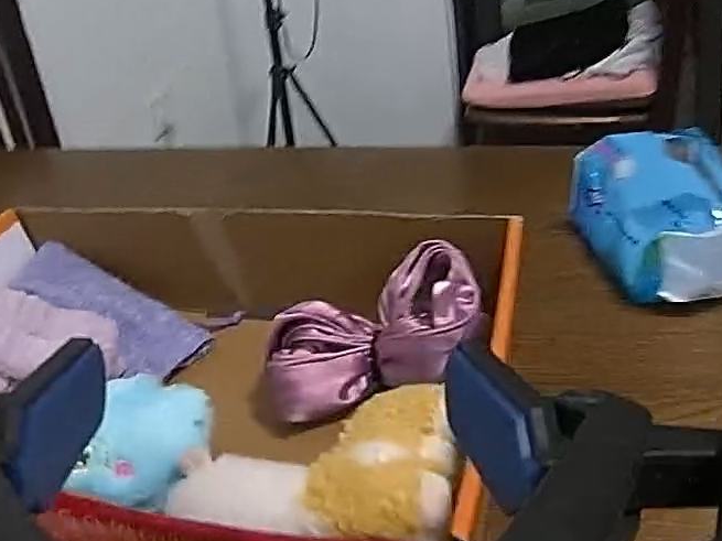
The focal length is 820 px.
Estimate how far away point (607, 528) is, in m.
0.067
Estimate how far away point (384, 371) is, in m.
0.392
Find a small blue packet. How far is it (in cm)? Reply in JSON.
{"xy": [676, 225], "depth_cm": 41.9}
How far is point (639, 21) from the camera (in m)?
1.530
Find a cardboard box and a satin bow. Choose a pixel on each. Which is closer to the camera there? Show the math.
Cardboard box: at (198, 260), depth ≈ 49.2 cm
Satin bow: at (327, 359), depth ≈ 39.0 cm
Comparison: 39.0 < 49.2
Closer to the camera: satin bow
